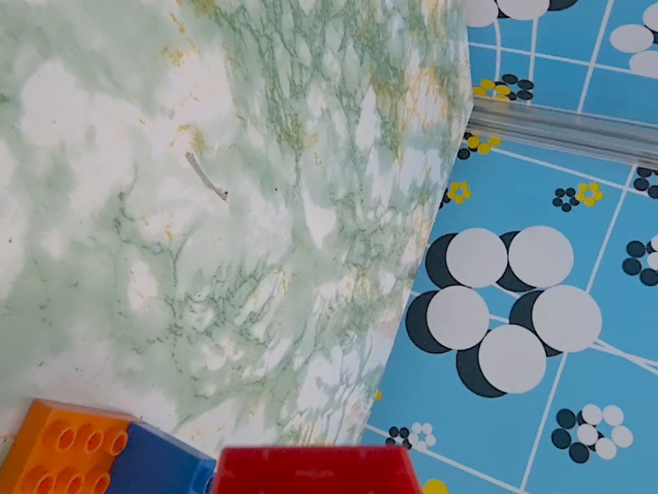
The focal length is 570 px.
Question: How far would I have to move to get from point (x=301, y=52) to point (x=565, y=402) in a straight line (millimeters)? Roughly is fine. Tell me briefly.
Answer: roughly 555 millimeters

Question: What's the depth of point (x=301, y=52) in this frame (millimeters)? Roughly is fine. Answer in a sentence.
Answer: Its depth is about 323 millimeters.

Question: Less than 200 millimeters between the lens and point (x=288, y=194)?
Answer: nope

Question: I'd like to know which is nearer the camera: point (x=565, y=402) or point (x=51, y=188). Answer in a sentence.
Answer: That's point (x=51, y=188).

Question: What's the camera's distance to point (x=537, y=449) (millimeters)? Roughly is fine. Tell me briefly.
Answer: 690 millimeters from the camera.

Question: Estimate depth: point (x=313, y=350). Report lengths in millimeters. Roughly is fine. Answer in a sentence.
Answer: That's 468 millimeters.

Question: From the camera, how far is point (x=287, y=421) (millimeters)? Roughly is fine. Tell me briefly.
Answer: Looks like 454 millimeters.

